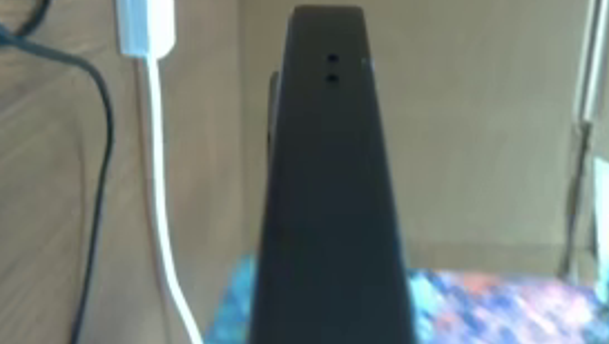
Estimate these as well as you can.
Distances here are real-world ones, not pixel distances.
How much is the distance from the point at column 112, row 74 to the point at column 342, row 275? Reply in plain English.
Measured point to point, the point at column 112, row 74 and the point at column 342, row 275 are 46.3 cm apart.
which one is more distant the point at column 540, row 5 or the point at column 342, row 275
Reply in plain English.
Measured from the camera, the farther of the point at column 540, row 5 and the point at column 342, row 275 is the point at column 540, row 5.
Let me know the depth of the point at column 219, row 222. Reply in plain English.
From the lens, the point at column 219, row 222 is about 86.7 cm away.
